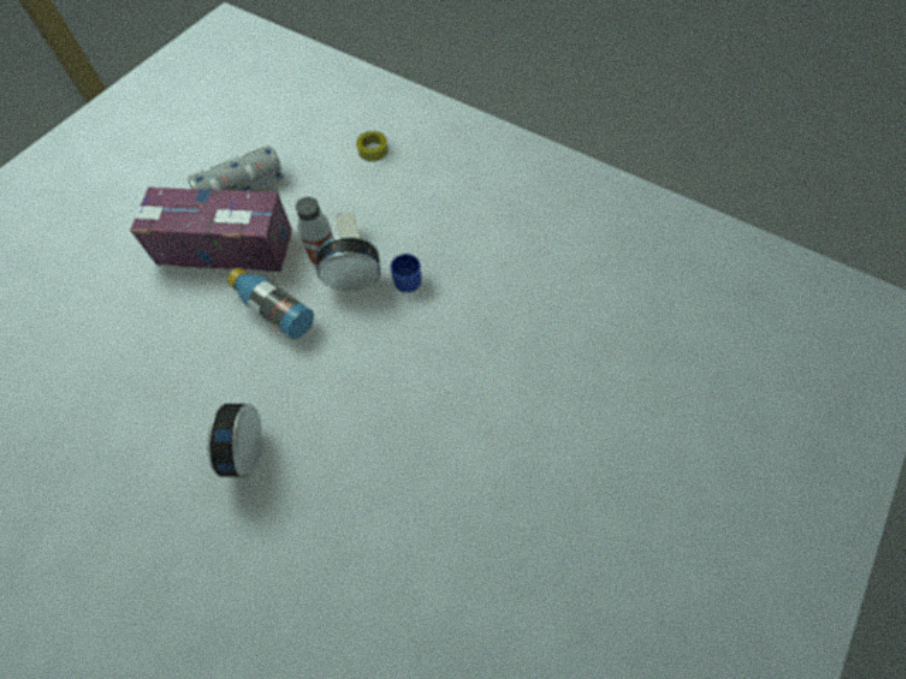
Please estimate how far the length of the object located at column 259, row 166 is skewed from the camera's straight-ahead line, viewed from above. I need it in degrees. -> Around 62°.
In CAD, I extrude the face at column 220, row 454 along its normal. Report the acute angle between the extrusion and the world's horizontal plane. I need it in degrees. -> Around 48°.
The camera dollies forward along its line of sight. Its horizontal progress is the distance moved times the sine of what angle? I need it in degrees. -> Around 29°.
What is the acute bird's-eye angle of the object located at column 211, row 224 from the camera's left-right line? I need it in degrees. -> Around 4°.
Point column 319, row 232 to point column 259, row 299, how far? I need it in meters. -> Around 0.117 m.
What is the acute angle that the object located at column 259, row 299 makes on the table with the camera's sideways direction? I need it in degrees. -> Around 37°.
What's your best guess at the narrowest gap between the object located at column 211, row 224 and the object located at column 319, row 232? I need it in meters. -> Around 0.037 m.
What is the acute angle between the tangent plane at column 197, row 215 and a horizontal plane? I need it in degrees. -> Around 0°.
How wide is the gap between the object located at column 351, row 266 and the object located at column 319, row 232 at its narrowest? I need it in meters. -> Around 0.007 m.
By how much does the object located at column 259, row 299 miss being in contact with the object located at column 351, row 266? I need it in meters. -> Around 0.039 m.
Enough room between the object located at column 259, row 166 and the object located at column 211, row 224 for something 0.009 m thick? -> Yes.
